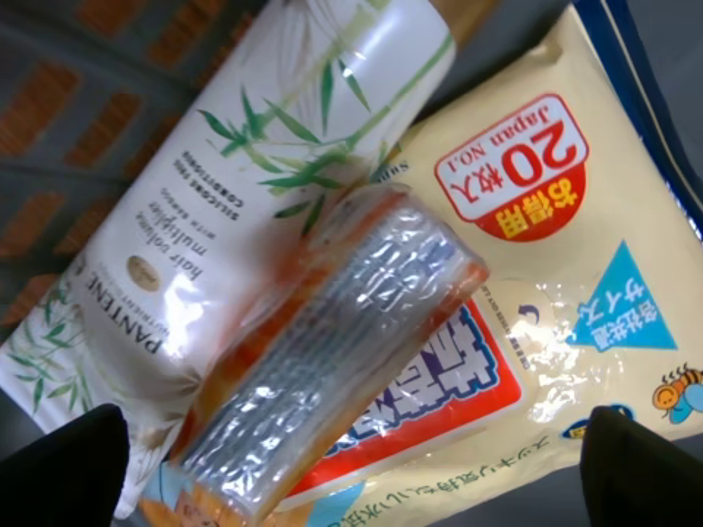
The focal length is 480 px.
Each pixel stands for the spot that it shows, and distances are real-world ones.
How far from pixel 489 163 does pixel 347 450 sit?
94 mm

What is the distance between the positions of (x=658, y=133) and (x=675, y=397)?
7.5 cm

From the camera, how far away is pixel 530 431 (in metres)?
0.137

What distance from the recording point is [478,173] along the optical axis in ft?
0.441

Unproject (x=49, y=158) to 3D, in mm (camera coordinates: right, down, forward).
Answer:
(-76, -26, 118)

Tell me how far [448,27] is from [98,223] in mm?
123

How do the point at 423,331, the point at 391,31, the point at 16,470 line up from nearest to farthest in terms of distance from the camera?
the point at 16,470, the point at 423,331, the point at 391,31

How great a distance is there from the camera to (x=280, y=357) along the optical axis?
0.093 m

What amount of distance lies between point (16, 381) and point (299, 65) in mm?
151

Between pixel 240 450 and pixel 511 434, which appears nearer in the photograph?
pixel 240 450

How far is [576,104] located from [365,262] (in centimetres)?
8.3

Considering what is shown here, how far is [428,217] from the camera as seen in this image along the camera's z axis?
3.61 inches

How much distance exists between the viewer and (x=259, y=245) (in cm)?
13.2

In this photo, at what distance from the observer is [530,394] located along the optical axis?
0.134 meters

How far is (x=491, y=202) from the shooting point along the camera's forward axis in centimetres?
13.3

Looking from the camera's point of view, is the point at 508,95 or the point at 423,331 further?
the point at 508,95

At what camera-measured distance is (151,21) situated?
0.108 meters

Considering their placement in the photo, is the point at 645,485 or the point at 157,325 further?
the point at 157,325

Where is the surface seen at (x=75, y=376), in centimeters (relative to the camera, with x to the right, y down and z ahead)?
(-9.2, 3.8, 15.7)

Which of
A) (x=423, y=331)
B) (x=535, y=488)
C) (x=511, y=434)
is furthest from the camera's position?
(x=535, y=488)

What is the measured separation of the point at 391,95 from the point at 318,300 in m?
0.062

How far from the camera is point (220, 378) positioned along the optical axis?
100mm

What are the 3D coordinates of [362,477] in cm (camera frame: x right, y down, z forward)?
(0.3, 6.6, 14.6)
